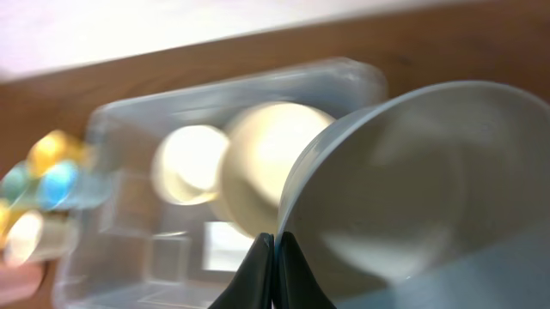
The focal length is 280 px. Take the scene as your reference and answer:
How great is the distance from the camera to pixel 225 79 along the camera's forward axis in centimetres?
50.8

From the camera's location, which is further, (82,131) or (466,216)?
(82,131)

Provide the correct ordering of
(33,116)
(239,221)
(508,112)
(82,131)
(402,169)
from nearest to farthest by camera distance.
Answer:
(508,112) < (402,169) < (239,221) < (82,131) < (33,116)

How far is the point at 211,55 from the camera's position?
0.534 metres

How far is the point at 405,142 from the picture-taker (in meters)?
0.122

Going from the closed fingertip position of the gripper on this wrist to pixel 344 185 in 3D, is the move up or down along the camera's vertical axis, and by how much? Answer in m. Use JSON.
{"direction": "up", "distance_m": 0.020}

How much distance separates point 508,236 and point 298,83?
0.230 m

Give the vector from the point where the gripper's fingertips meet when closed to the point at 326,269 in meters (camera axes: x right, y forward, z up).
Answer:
(0.025, 0.035, -0.020)

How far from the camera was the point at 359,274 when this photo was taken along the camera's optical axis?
0.136 m

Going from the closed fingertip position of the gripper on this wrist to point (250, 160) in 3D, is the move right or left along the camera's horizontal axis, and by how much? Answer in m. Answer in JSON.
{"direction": "left", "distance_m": 0.029}

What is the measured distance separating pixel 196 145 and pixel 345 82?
246mm

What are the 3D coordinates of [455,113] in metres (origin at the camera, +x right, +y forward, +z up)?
(0.073, 0.111, 0.016)

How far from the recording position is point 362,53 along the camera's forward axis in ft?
1.386

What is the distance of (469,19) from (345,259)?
1.349 ft

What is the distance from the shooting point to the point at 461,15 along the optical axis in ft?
1.255

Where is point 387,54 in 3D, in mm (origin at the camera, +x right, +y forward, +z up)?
(168, 408, 146)

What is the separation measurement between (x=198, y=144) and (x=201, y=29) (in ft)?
0.762

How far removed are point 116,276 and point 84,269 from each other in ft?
0.170

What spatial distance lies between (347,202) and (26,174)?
63.5cm

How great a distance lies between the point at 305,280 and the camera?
0.214 ft

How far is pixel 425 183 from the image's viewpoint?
0.435ft

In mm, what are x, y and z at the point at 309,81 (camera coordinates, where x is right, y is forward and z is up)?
(40, 302, 78)

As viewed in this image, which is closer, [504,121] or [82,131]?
[504,121]

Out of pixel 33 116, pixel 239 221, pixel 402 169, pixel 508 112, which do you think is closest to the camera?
pixel 508 112

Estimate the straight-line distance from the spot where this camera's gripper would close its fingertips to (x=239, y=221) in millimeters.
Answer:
251

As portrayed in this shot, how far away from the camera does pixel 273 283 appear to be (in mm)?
68

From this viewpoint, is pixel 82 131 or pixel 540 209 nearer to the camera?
pixel 540 209
